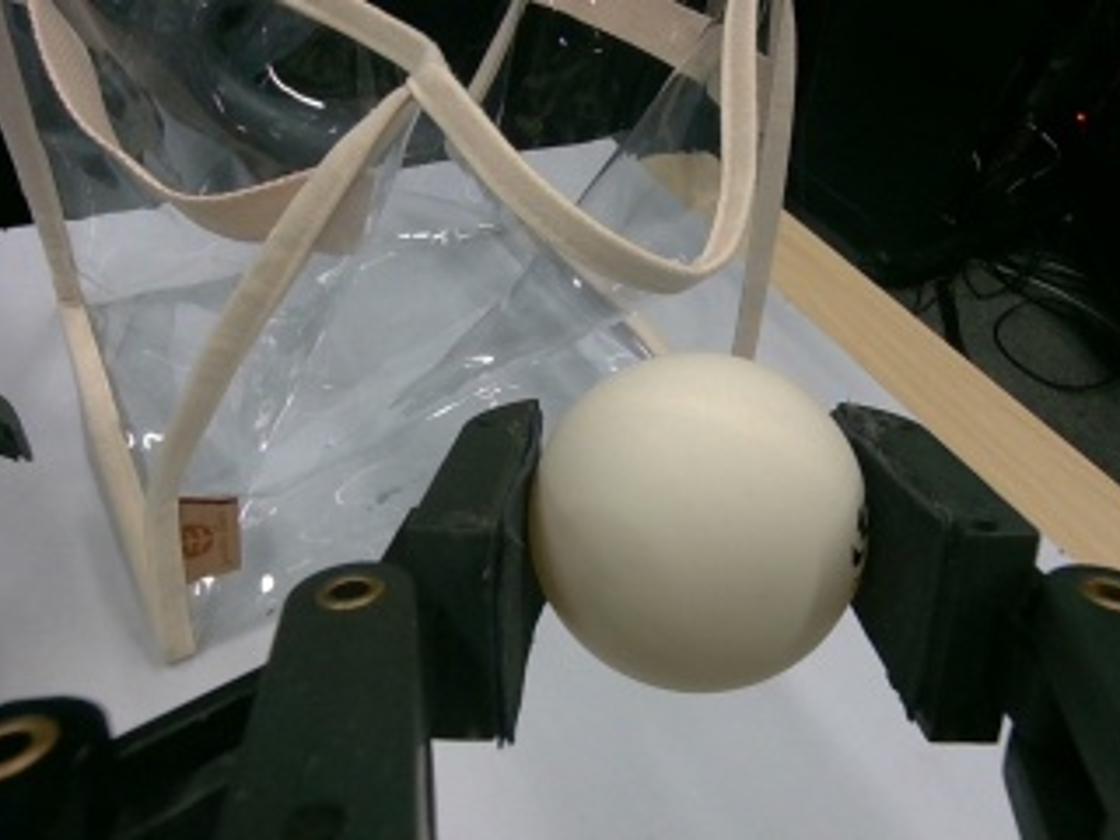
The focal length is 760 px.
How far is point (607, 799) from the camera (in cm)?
24.6
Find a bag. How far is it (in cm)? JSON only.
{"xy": [418, 274], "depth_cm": 41.8}
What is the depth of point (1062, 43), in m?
1.50
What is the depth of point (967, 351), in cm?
151.6
